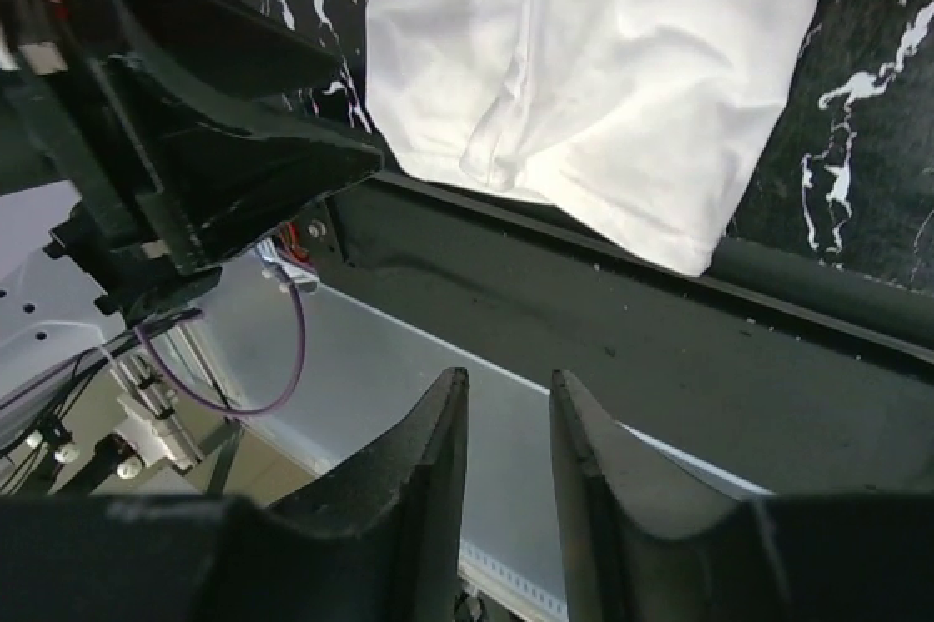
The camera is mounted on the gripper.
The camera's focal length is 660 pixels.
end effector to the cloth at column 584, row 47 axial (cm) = 16.6
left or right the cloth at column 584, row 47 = right
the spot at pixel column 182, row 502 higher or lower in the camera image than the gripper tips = lower
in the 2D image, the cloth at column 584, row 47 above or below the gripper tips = above
